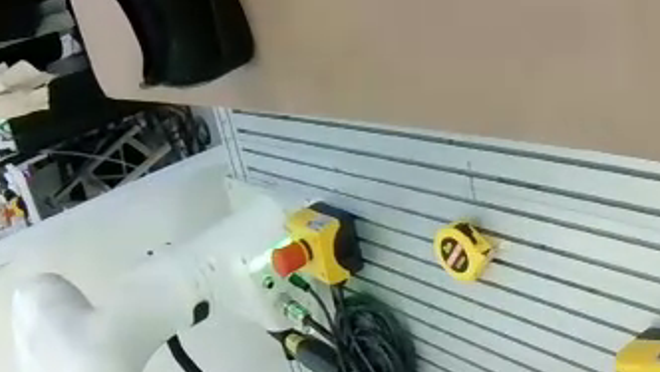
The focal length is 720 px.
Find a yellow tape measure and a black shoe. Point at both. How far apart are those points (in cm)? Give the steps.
Yellow tape measure: at (464, 251), depth ≈ 71.4 cm
Black shoe: at (185, 16), depth ≈ 58.1 cm
Gap in the image plane ≈ 32.4 cm
Depth gap = 71.4 − 58.1 = 13.3 cm
Total distance = √(gap in the image plane² + depth gap²) = √(32.4² + 13.3²) = 35.0 cm
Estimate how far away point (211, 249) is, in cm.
96.3
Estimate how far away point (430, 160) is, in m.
0.727
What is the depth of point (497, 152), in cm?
64.3
